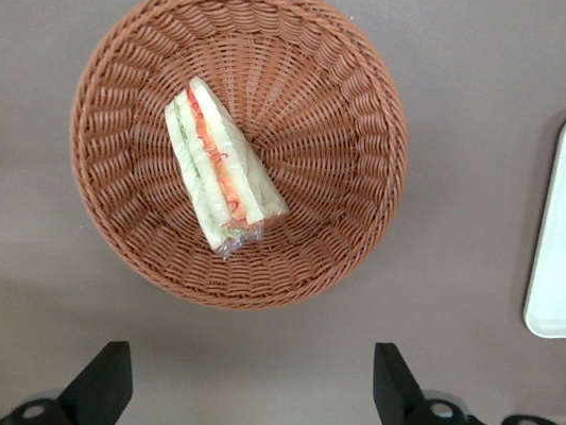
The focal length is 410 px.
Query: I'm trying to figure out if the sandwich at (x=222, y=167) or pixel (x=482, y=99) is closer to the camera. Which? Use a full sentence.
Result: Comparing the sandwich at (x=222, y=167) with pixel (x=482, y=99), the nearer to the camera is the sandwich at (x=222, y=167).
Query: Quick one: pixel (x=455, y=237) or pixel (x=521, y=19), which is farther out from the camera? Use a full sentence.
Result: In terms of distance to the camera, between pixel (x=521, y=19) and pixel (x=455, y=237) the larger belongs to pixel (x=455, y=237).
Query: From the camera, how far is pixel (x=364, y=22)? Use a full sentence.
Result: The camera sees pixel (x=364, y=22) at a depth of 37.1 cm.
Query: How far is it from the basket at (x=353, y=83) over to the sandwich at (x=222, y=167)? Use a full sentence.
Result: The Euclidean distance from the basket at (x=353, y=83) to the sandwich at (x=222, y=167) measures 13.7 cm.
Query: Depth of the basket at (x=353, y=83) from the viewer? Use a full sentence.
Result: The basket at (x=353, y=83) appears at a camera distance of 35.6 cm.
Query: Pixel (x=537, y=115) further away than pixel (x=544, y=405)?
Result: No.
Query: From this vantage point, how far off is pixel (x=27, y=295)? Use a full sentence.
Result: The distance from the camera to pixel (x=27, y=295) is 46.9 cm.
